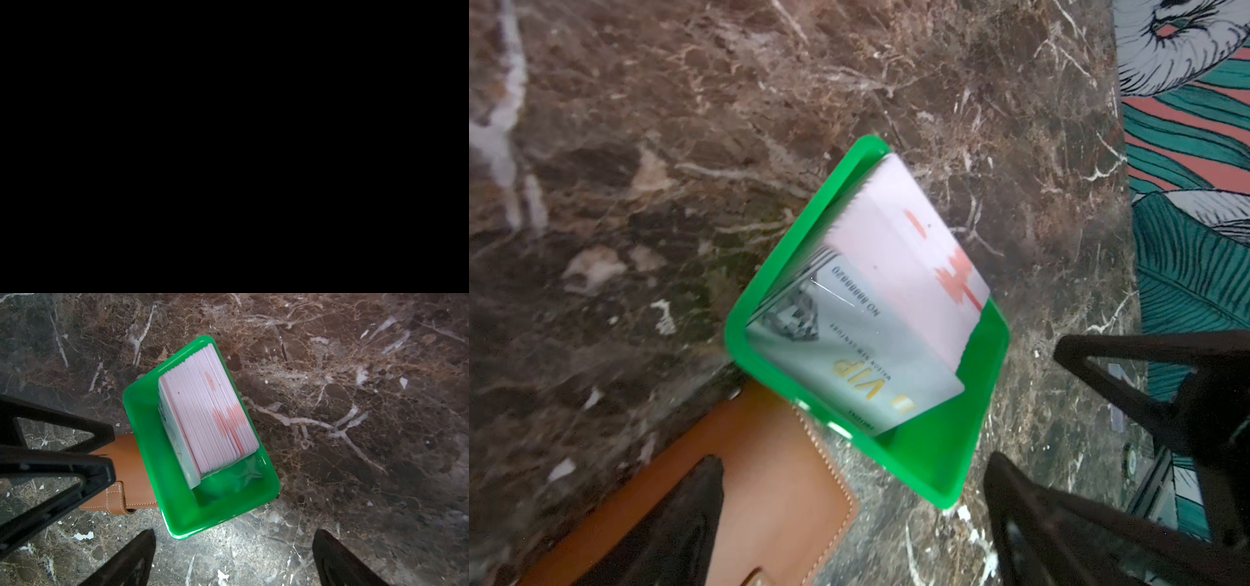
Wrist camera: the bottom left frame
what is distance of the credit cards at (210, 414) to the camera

Somewhere near 12.4 centimeters.

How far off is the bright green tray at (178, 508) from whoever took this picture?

Somewhere near 14.0 centimeters.

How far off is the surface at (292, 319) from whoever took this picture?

Its depth is about 15.6 centimeters.

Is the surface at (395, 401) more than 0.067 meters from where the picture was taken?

yes

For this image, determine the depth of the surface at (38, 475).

Maybe 7.3 centimeters.

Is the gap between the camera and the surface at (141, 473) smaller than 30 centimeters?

yes

